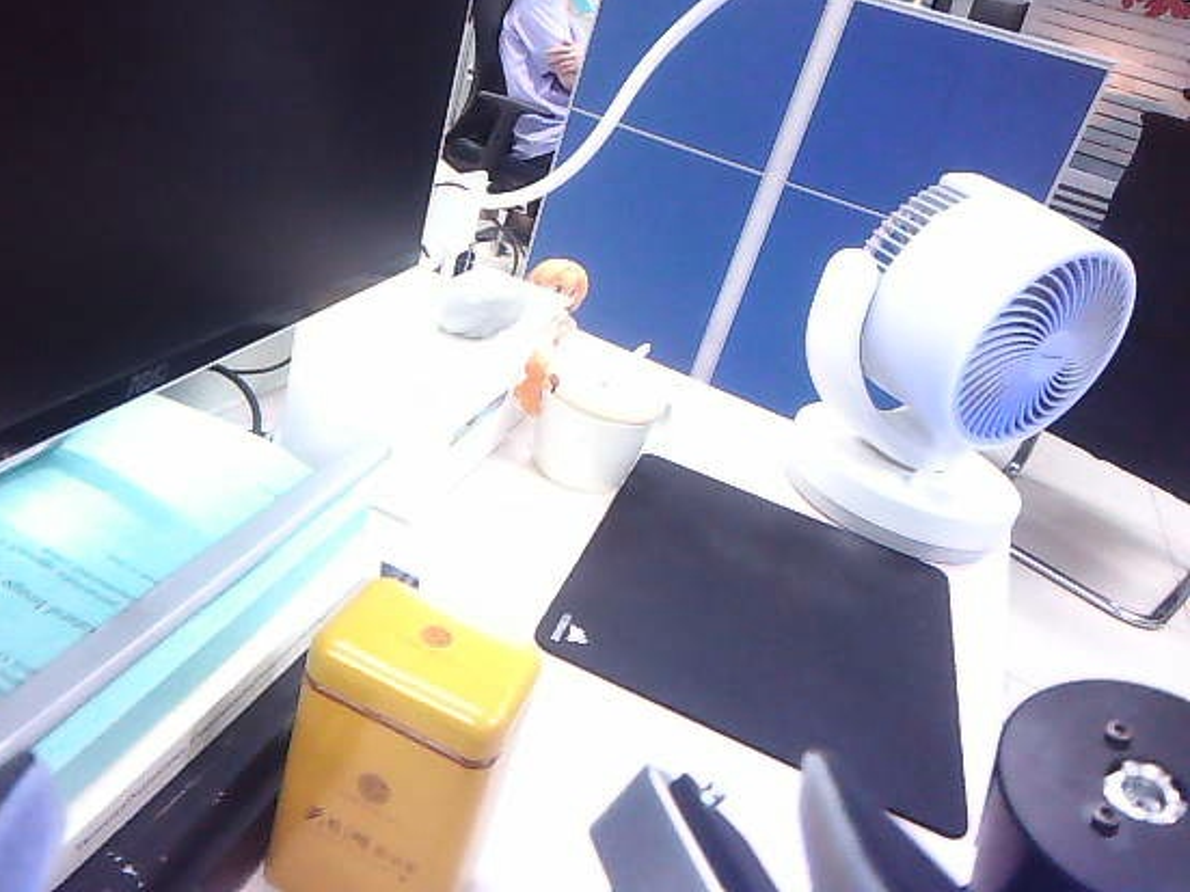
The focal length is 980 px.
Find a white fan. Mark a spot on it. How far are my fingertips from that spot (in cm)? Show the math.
Where the fingertips would meet: pixel (421, 769), depth ~ 9.5 cm
White fan: pixel (962, 361), depth ~ 75.6 cm
Ahead = object depth - fingertip depth = 75.6 - 9.5 = 66.1 cm
Right of the fingertips ~ 35.1 cm
Down from the fingertips ~ -4.9 cm
Distance = sqrt(ahead**2 + right**2 + down**2) = sqrt(66.1**2 + 35.1**2 + (-4.9)**2) = 75.0 cm
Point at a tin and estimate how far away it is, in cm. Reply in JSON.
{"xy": [402, 728], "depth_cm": 37.4}
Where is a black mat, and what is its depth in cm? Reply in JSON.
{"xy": [769, 623], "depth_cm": 69.6}
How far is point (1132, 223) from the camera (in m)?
2.352
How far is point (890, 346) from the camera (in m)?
0.811
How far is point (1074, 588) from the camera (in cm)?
257.2
